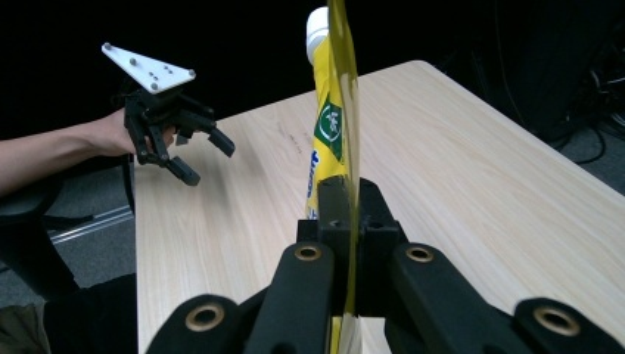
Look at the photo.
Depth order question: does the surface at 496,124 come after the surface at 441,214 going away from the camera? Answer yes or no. yes
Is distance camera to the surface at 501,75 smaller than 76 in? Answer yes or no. yes
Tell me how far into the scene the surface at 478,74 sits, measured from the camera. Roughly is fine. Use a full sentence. From the viewpoint of this photo, the surface at 478,74 is 56 in away.
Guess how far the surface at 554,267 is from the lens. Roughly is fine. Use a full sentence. The camera depth at the surface at 554,267 is 14 in.
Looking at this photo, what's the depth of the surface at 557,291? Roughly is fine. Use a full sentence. The camera is separated from the surface at 557,291 by 13 in.
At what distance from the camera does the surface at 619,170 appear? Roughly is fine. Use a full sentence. Relative to the camera, the surface at 619,170 sits at a depth of 49 in.
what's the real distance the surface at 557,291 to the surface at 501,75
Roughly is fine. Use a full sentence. The surface at 557,291 and the surface at 501,75 are 51 in apart.
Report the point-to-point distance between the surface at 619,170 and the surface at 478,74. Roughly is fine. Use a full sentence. Measured in 3D, the distance from the surface at 619,170 to the surface at 478,74 is 26 in.
